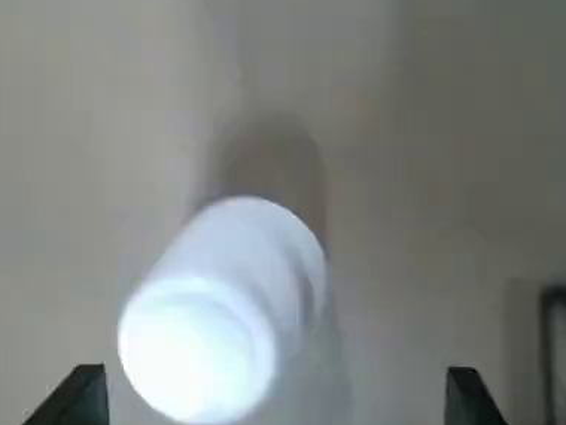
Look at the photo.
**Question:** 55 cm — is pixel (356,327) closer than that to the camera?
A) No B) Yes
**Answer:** B

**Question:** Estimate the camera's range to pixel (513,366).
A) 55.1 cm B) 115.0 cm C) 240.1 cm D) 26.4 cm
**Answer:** D

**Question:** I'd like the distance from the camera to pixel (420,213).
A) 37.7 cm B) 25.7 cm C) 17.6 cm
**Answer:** B

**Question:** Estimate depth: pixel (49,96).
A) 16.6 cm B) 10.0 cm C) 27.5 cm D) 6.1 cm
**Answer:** C

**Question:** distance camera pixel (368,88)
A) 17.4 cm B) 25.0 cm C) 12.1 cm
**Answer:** B

